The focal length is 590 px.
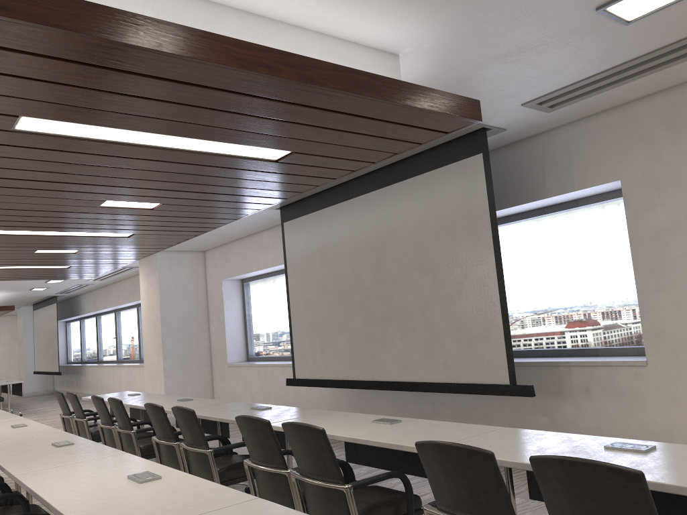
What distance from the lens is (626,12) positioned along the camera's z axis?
3183 millimetres

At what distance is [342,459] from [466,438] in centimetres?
359

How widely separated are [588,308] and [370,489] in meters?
3.08

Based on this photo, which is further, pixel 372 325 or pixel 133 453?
pixel 372 325

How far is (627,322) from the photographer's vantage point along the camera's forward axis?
5104mm

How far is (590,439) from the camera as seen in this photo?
2.70 meters

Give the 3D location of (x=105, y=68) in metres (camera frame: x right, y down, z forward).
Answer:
(-0.92, -0.74, 2.31)

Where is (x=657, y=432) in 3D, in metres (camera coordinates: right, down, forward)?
(2.38, 1.32, 4.50)

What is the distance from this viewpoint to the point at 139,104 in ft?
8.79

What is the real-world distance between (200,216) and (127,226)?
29.0 inches

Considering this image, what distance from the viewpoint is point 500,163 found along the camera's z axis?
5.63 metres

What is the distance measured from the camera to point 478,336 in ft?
16.5

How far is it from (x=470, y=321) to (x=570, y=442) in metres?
2.44

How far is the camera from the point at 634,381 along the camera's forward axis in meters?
4.64

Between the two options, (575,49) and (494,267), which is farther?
(494,267)

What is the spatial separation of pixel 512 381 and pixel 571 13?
9.21ft

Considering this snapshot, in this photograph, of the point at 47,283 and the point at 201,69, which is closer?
the point at 201,69

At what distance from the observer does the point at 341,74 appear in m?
2.74

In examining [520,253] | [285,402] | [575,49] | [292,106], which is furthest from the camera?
[285,402]

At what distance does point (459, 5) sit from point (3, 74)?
6.86ft

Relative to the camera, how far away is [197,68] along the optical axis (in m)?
2.38

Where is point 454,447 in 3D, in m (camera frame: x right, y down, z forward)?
(0.40, 0.69, 2.15)

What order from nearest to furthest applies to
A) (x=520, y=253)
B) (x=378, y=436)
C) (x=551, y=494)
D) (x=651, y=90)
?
(x=551, y=494)
(x=378, y=436)
(x=651, y=90)
(x=520, y=253)
